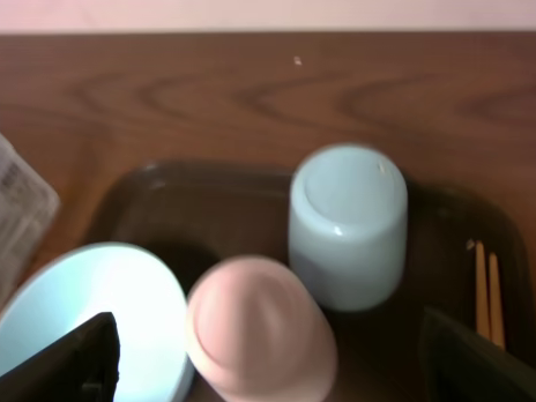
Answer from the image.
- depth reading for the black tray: 29.1 cm
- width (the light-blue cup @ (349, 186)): 5.9 cm
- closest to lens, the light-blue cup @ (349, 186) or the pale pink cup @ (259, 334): the pale pink cup
